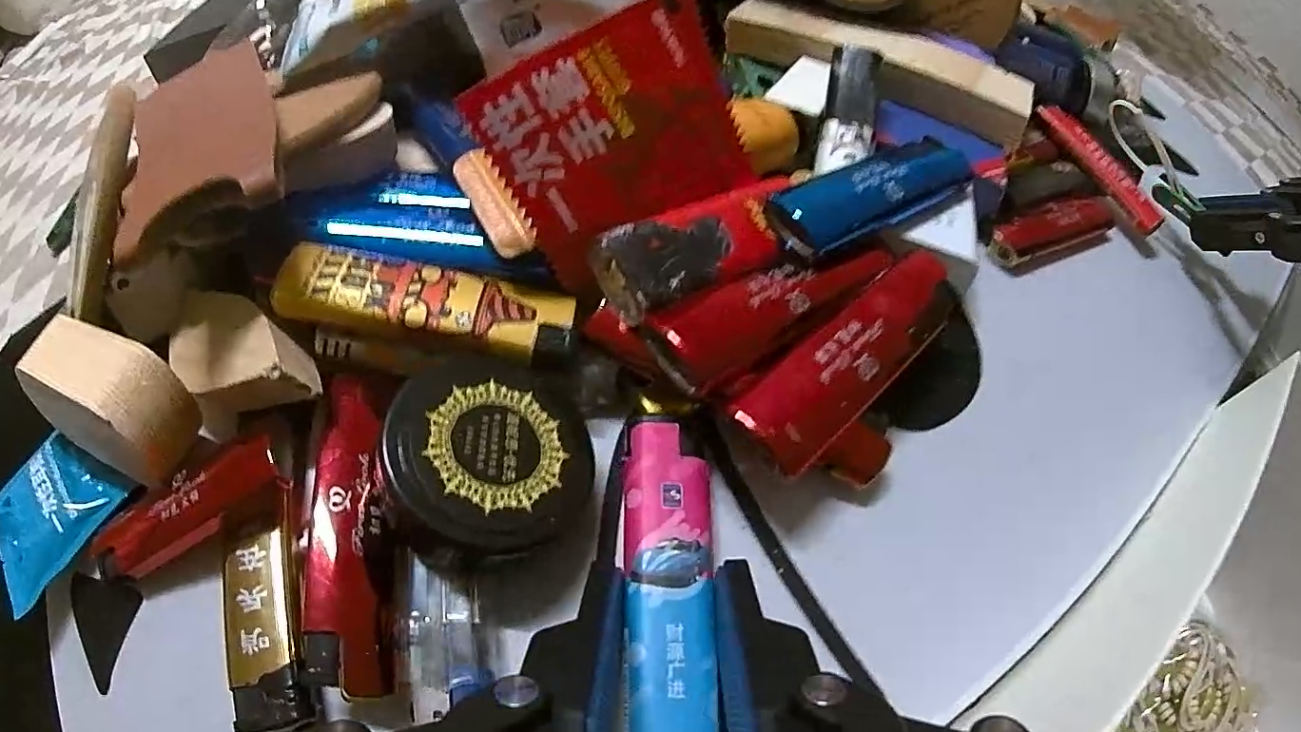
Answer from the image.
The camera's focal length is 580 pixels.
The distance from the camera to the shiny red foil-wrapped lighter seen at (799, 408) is 4.8 in.
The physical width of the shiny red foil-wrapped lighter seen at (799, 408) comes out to 0.8 in.
